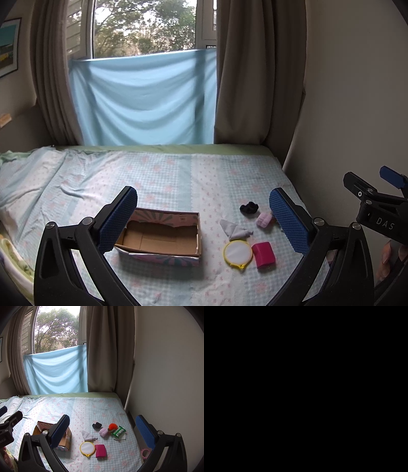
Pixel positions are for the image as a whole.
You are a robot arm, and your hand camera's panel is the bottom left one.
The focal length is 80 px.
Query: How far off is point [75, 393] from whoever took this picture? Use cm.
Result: 102.0
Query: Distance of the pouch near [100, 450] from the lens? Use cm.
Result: 41.2
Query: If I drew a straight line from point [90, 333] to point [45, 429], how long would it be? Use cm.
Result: 106.0
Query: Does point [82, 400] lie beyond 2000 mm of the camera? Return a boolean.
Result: False
